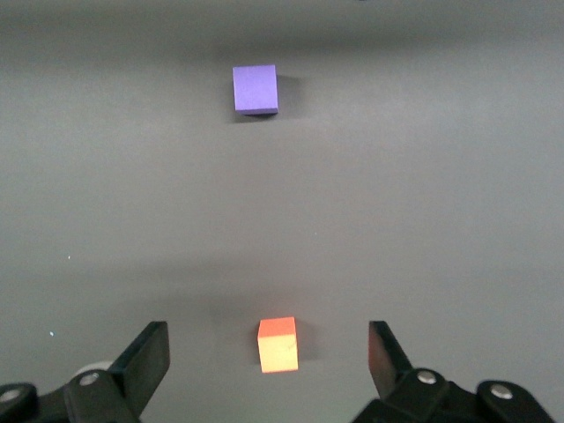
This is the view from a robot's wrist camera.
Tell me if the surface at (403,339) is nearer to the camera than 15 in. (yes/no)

no

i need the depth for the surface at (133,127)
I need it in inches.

21.8 in

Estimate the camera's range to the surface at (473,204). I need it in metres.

0.571 m

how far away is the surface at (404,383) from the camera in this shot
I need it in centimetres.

10.7 cm

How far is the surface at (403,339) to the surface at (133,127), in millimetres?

592 mm

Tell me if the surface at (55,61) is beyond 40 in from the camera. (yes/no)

no

